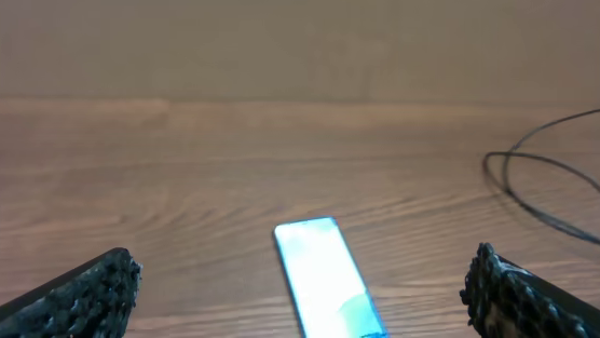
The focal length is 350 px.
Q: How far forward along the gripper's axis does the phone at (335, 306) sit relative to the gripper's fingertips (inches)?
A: Roughly 6.5 in
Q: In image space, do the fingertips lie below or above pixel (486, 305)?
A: Above
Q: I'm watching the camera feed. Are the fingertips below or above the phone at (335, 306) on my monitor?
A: Above
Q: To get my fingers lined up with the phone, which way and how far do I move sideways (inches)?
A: Right: 1.0 in
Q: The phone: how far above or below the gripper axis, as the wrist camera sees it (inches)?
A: Down: 8.5 in
